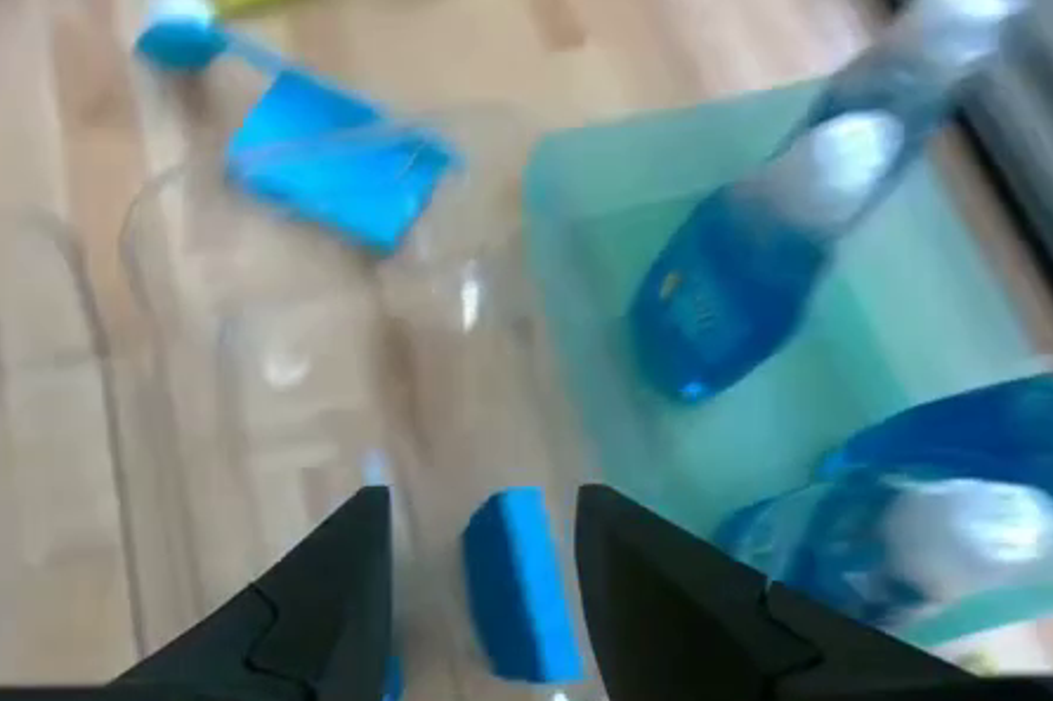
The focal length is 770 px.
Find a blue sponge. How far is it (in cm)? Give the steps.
Location: (518, 610)
Edge pixels: (494, 496), (536, 680)
Span in the image = √((536 - 494)² + (680 - 496)²) = 189 px
True span ≈ 6.3 cm
Depth = focal length · true span / span in the image = 770 · 6.3 / 189 = 25.7 cm
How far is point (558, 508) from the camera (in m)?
0.36
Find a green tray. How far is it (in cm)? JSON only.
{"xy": [912, 338], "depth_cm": 39.6}
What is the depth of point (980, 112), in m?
0.43
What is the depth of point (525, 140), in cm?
43.0
